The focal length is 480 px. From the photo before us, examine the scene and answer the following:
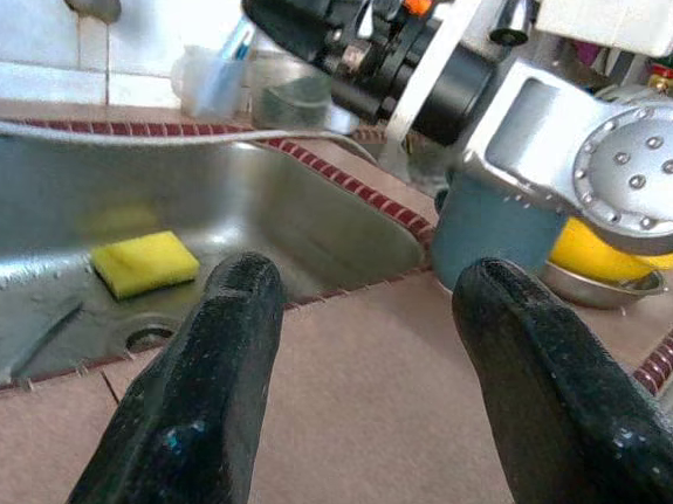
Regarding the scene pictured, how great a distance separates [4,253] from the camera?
0.455m

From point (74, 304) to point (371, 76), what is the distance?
1.296 ft

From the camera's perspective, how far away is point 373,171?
56.9cm

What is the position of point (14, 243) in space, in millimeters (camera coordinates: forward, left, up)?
(459, 316, 8)

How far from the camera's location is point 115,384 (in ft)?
0.644

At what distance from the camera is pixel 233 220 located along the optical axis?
2.001ft

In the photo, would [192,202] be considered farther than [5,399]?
Yes

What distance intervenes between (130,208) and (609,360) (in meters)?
0.530

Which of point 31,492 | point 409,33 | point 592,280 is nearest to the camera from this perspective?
point 31,492

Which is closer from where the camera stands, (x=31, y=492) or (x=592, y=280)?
(x=31, y=492)

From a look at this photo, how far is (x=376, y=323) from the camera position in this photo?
0.285 meters

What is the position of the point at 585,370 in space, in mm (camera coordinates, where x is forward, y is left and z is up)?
(65, -34, -16)

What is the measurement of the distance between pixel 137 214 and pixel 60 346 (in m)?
0.169

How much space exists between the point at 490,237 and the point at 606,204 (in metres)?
0.119

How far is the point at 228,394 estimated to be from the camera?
6.1 cm

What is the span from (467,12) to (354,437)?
0.196 metres

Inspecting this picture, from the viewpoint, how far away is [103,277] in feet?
1.627

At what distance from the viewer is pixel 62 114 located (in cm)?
47.5

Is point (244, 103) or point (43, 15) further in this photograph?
point (244, 103)

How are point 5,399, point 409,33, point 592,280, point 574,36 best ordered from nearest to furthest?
1. point 5,399
2. point 409,33
3. point 592,280
4. point 574,36

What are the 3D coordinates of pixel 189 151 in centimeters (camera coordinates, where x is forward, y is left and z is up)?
(53.3, 16.8, 11.4)

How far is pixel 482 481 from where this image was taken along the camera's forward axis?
0.202 m

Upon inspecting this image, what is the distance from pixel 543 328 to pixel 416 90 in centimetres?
16.6
